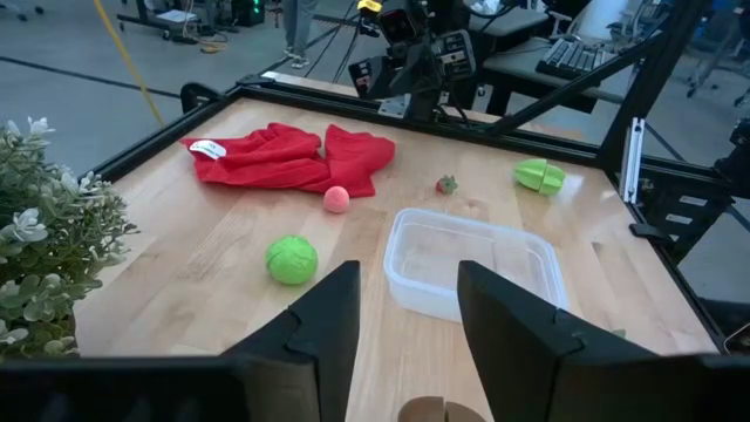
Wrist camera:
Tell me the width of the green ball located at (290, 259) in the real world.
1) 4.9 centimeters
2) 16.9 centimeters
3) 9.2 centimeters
1) 4.9 centimeters
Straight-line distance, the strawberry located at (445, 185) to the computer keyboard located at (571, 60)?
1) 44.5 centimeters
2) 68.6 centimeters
2) 68.6 centimeters
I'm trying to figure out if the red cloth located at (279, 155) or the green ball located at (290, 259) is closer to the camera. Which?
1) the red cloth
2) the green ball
2) the green ball
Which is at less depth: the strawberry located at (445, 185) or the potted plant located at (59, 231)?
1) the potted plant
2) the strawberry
1) the potted plant
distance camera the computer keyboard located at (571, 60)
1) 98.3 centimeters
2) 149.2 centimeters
1) 98.3 centimeters
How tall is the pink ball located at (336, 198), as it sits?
2.5 centimeters
